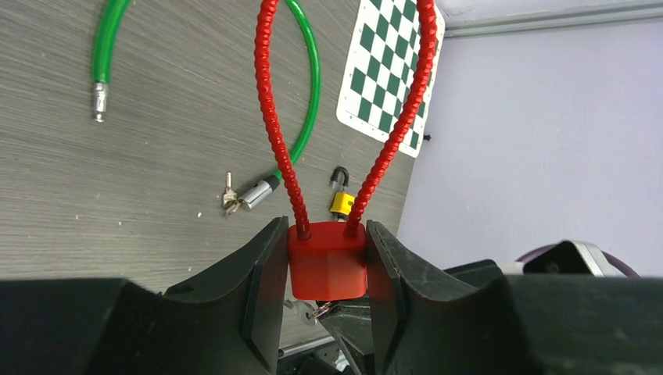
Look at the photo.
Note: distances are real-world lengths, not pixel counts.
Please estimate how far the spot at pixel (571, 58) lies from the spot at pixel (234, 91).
691 millimeters.
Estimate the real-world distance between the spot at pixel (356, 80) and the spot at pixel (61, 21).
394 millimeters.
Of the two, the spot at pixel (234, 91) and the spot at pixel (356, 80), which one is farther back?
The spot at pixel (356, 80).
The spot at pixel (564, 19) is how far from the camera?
683 millimeters.
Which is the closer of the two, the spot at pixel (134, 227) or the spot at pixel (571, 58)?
The spot at pixel (134, 227).
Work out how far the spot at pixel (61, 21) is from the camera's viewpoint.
253 millimeters.
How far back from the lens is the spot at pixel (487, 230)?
719 millimeters.
